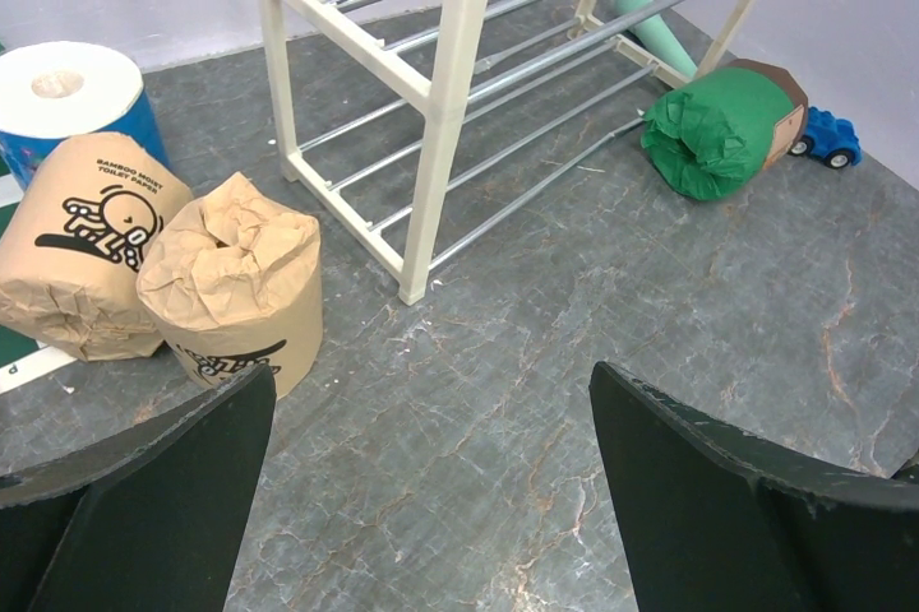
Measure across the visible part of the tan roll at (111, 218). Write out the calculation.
Real size ≈ 14.5 cm
Edge pixels: (54, 346), (142, 149)
Apparent size = √((142 - 54)² + (346 - 149)²) = 216 px
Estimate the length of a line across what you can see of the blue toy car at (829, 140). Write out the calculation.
Real size ≈ 5.1 cm
Edge pixels: (823, 161), (837, 119)
Apparent size = √((837 - 823)² + (161 - 119)²) = 44 px
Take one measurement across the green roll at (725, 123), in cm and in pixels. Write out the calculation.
Real size ≈ 10.7 cm
Edge pixels: (692, 81), (761, 170)
Apparent size = √((761 - 692)² + (170 - 81)²) = 113 px
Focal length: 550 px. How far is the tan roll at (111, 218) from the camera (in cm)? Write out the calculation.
Distance = focal length · real size / apparent size = 550 · 14.5 / 216 = 36.9 cm
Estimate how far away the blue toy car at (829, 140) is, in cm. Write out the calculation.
Distance = focal length · real size / apparent size = 550 · 5.1 / 44 = 63.8 cm
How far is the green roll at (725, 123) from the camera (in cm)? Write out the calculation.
Distance = focal length · real size / apparent size = 550 · 10.7 / 113 = 52.1 cm
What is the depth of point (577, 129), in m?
0.619
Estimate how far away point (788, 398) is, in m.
0.463
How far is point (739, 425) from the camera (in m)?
0.442
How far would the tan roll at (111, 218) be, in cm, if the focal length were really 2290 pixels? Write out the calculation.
Distance = focal length · real size / apparent size = 2290 · 14.5 / 216 = 153.7 cm
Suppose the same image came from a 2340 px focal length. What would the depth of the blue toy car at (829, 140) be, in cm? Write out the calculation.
Distance = focal length · real size / apparent size = 2340 · 5.1 / 44 = 271.2 cm
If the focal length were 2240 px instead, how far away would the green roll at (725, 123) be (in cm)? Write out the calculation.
Distance = focal length · real size / apparent size = 2240 · 10.7 / 113 = 212.1 cm
